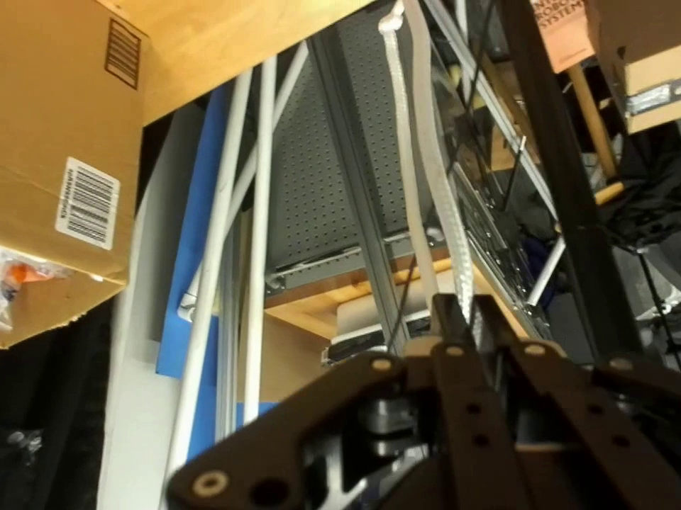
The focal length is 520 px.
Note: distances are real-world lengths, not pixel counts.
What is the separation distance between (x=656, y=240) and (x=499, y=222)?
0.526 metres

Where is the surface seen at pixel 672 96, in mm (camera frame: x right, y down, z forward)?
(575, -275, 872)

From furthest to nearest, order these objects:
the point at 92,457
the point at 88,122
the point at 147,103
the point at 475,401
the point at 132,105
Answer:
the point at 92,457
the point at 147,103
the point at 132,105
the point at 88,122
the point at 475,401

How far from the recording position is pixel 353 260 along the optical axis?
115.7 centimetres

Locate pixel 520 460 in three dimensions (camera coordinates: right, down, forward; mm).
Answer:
(31, 35, 87)

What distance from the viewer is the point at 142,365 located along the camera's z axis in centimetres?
126.4

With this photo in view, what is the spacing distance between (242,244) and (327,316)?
0.288 m

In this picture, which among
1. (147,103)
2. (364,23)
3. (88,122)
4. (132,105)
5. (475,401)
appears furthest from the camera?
(364,23)

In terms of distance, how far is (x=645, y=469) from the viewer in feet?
0.254

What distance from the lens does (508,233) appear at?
6.429 feet

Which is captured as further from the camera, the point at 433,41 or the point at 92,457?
the point at 433,41

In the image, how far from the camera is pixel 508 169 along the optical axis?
2.279 meters

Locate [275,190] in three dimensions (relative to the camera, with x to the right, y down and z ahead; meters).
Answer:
(-0.172, -0.172, 1.403)

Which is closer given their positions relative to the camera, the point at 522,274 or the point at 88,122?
the point at 88,122

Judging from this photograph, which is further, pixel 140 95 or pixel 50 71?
pixel 140 95

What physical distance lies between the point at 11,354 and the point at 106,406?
0.176m

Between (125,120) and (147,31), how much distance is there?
13.8 centimetres

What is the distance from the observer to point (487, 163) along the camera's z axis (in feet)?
7.120

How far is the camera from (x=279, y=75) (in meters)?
1.467

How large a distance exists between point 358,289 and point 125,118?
2.478ft

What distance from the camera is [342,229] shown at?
125.3cm

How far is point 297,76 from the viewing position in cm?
147.6

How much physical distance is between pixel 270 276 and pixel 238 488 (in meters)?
1.193
